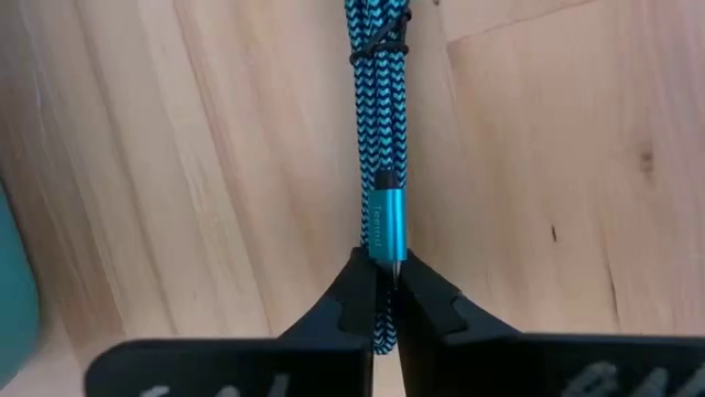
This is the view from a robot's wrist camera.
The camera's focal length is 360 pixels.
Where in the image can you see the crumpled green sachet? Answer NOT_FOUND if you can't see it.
NOT_FOUND
closer one? the surface at (x=572, y=111) / the surface at (x=279, y=231)
the surface at (x=572, y=111)
